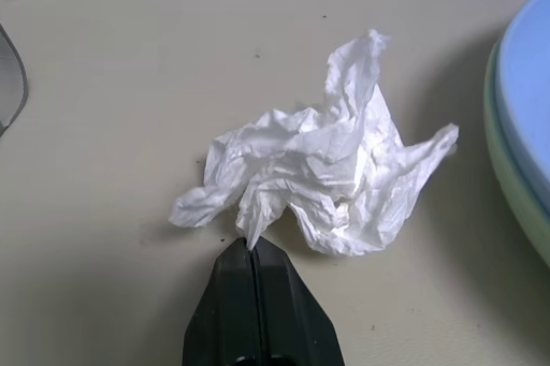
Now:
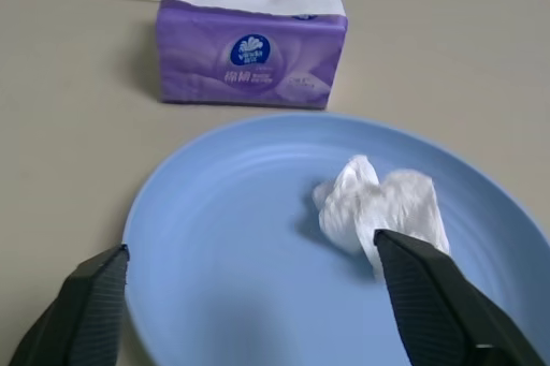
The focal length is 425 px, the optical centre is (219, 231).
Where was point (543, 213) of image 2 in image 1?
out of view
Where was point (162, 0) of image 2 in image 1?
out of view
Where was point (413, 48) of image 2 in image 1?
out of view
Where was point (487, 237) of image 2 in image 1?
out of view
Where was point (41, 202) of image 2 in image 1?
[309, 91]
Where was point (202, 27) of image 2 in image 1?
out of view
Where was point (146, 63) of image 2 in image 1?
out of view
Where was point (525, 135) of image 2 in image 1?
out of view
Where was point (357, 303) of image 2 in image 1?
out of view
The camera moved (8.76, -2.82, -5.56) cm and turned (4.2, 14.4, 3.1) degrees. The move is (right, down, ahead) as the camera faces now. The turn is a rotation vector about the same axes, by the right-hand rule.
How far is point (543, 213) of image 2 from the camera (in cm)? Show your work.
Match in image 1: out of view, so can't triangulate
Estimated depth ≈ 25.0 cm
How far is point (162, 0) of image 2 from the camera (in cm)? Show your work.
Match in image 1: out of view, so can't triangulate
Estimated depth ≈ 26.6 cm
